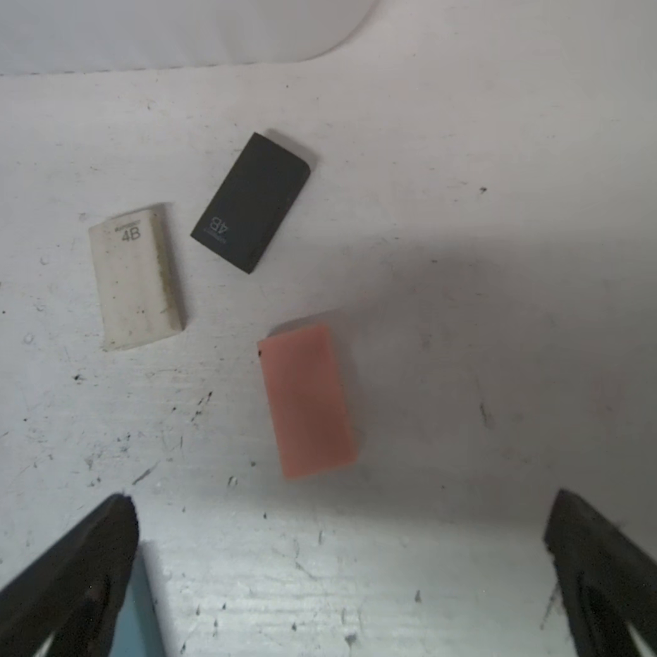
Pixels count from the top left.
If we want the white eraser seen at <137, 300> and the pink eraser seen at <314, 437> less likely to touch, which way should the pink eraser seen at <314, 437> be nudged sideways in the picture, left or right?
Right
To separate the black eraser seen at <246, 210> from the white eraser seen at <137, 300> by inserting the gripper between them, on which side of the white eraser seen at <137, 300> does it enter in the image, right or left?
Right
